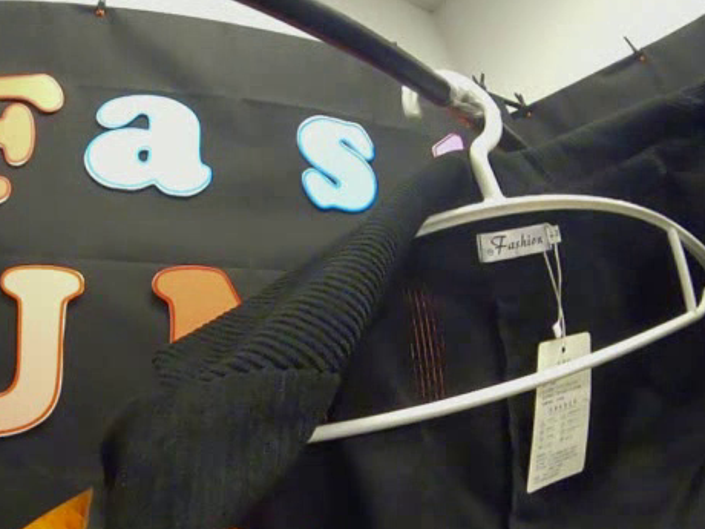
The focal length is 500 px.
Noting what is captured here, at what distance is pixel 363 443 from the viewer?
190 mm

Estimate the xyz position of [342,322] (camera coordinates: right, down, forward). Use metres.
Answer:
(-0.003, 0.020, 0.154)

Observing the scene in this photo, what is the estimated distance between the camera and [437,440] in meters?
0.204

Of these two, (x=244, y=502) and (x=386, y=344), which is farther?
(x=386, y=344)

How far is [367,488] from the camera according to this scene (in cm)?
18.2

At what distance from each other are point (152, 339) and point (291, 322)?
62.3 cm

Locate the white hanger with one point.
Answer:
(573,203)

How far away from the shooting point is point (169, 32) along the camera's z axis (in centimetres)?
92.2

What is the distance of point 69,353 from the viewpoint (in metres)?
0.620

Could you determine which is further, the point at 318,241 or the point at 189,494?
the point at 318,241

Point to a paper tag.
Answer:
(560, 410)

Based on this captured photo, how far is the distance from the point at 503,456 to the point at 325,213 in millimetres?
750

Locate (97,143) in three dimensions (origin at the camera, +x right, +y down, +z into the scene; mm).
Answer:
(-422, -244, 733)

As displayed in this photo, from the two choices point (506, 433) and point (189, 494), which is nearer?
point (189, 494)

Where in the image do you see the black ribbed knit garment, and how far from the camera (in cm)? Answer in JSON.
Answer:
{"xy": [250, 396], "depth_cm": 11.9}

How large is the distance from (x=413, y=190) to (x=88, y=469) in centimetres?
66.7

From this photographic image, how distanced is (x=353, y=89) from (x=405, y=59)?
93.9 cm

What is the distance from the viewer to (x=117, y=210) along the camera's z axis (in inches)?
28.15

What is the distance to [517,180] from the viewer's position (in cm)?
25.6

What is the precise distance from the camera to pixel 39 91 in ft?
2.281
